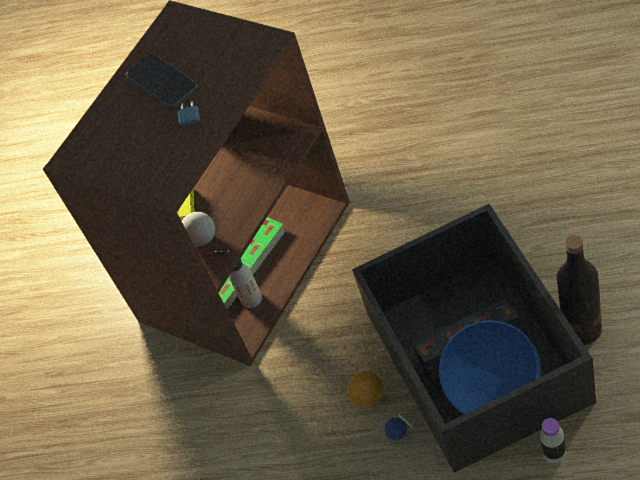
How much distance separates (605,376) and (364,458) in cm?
48.5

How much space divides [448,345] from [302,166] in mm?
564

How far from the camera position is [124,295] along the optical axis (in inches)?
104.89

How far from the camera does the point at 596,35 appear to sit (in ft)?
9.655

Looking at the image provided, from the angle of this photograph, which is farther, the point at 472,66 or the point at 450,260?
the point at 472,66

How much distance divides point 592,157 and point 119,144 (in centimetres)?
103.5

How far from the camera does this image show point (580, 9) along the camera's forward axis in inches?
118.05

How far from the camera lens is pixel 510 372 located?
2.443m

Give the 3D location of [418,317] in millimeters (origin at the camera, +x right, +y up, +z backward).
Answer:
(200, -157, -2612)

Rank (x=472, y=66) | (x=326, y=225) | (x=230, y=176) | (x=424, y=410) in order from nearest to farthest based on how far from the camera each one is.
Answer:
(x=424, y=410)
(x=230, y=176)
(x=326, y=225)
(x=472, y=66)

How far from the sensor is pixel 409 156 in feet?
9.375

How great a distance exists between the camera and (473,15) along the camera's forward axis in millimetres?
3060

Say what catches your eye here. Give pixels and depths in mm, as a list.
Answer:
- charger [188,115]: 2309 mm

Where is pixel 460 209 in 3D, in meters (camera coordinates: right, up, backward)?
(0.299, 0.065, -2.746)

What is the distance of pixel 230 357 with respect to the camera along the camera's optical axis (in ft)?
8.696

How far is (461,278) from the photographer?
2.643 metres

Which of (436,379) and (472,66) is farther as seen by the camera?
(472,66)

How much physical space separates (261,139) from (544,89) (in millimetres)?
692
